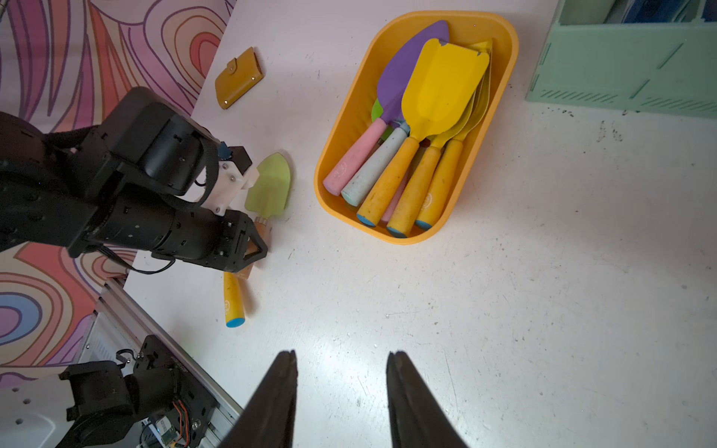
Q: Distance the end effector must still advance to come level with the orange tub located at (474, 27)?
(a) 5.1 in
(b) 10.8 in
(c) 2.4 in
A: b
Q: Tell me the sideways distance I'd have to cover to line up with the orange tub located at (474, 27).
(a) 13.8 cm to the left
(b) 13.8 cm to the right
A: b
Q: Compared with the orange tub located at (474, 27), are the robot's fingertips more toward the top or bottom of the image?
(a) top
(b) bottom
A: b
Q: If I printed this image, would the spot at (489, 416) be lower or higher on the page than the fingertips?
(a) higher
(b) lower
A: b
